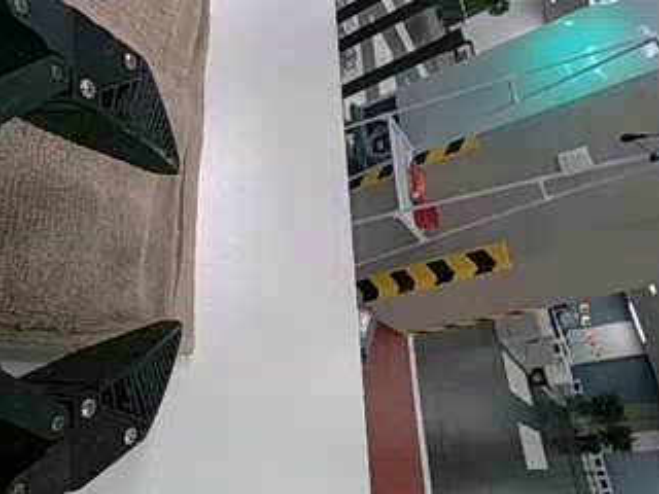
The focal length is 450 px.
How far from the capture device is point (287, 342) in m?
0.297

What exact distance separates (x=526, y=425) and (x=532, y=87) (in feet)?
17.633

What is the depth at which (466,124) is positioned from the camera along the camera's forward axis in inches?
90.01

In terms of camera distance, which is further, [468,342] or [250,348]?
[468,342]

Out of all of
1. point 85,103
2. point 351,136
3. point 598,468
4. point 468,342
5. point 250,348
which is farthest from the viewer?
point 598,468

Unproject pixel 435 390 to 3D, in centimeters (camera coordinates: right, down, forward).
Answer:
(74.5, 100.4, 311.6)

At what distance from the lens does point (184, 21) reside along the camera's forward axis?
283 mm

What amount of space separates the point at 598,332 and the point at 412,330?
34.882 feet

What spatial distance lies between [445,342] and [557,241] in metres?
2.050

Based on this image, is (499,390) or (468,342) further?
(499,390)

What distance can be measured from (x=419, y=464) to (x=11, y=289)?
2.715 meters

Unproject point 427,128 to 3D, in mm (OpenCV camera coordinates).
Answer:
(530, -641, 2401)

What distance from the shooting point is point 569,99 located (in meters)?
2.059

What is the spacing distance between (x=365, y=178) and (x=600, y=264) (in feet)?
4.018

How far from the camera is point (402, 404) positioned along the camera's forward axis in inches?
99.31

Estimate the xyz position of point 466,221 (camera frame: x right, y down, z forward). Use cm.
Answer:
(63.6, -12.0, 205.9)

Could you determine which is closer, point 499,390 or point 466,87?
point 466,87

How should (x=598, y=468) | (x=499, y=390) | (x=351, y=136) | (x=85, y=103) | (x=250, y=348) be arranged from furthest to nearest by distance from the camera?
1. (x=598, y=468)
2. (x=499, y=390)
3. (x=351, y=136)
4. (x=250, y=348)
5. (x=85, y=103)

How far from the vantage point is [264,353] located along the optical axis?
0.274m

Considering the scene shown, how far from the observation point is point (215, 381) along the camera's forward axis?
0.232 meters

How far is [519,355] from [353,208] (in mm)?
5507

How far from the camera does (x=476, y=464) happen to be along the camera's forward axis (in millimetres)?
3536

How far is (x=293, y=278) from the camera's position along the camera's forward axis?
324mm
